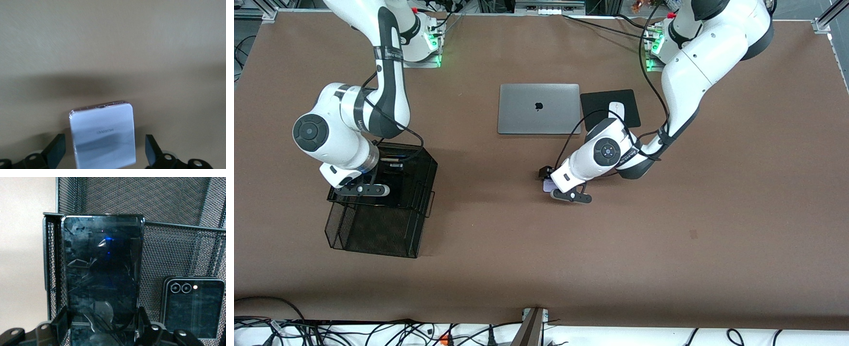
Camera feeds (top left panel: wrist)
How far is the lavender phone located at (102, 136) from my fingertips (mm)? 18 millimetres.
